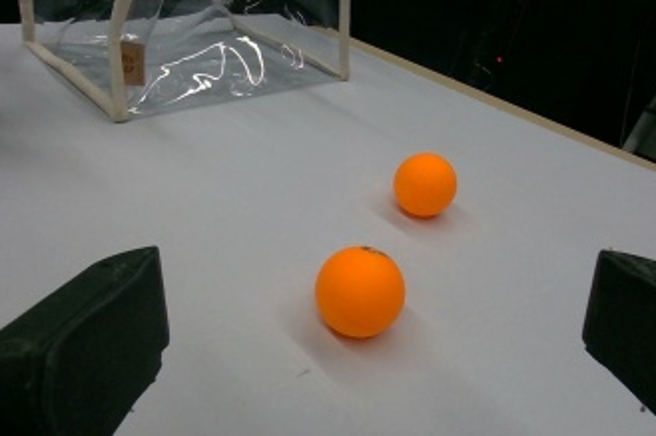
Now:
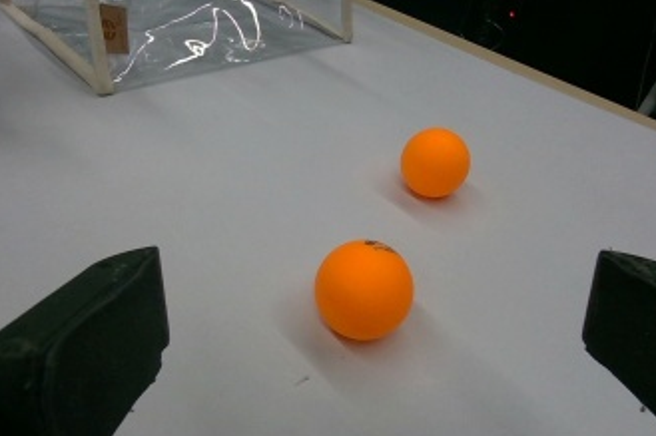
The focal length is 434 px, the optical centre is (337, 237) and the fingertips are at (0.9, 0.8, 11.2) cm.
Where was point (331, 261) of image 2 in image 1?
[331, 264]
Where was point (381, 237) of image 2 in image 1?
[376, 245]
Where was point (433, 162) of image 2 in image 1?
[424, 183]
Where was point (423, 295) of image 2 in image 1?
[414, 301]
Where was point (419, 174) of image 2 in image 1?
[411, 194]
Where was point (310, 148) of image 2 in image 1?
[308, 171]
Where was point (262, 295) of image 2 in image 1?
[264, 298]
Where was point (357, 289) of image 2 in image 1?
[354, 289]
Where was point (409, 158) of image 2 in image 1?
[401, 179]
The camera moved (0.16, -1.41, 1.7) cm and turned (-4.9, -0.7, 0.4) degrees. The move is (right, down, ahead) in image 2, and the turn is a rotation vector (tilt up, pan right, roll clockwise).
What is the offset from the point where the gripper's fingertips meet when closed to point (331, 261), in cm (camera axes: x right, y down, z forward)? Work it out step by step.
Same point in image 1: (331, 264)
Lens distortion: small
With the camera's turn undone = (331, 264) rotated by (4.9, 0.7, -0.4) degrees = (336, 227)
Parallax in y = 227 - 261 = -34 px
Pixels from centre = 227 - 237 = -10 px
Depth = (focal length * move down - pixels from centre * move ahead) / parallax = (434 * (-1.41) - (-10) * 1.7) / (-34) = (-611.94 - (-17)) / (-34) = -594.94 / (-34) = 17.5 cm
Right of the camera = (x - centre x) * depth / focal length = (331 - 337) * 17.5 / 434 = -0.2 cm
Down from the camera = (y - centre y) * depth / focal length = (261 - 237) * 17.5 / 434 = 1.0 cm
Offset = (right, down, depth) - fingertips = (-0.2, 1.0, 17.5) - (0.9, 0.8, 11.2) = (-1.1, 0.2, 6.3) cm
Between the fingers? no
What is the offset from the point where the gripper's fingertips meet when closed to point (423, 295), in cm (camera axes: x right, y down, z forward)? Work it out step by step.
Same point in image 1: (414, 301)
Lens distortion: small
With the camera's turn undone = (414, 301) rotated by (4.9, 0.7, -0.4) degrees = (419, 263)
Parallax in y = 263 - 295 = -32 px
Pixels from centre = 263 - 237 = 26 px
Depth = (focal length * move down - pixels from centre * move ahead) / parallax = (434 * (-1.41) - 26 * 1.7) / (-32) = (-611.94 - 44.2) / (-32) = -656.14 / (-32) = 20.5 cm
Right of the camera = (x - centre x) * depth / focal length = (423 - 337) * 20.5 / 434 = 4.1 cm
Down from the camera = (y - centre y) * depth / focal length = (295 - 237) * 20.5 / 434 = 2.7 cm
Offset = (right, down, depth) - fingertips = (4.1, 2.7, 20.5) - (0.9, 0.8, 11.2) = (3.2, 1.9, 9.3) cm
Between the fingers? no
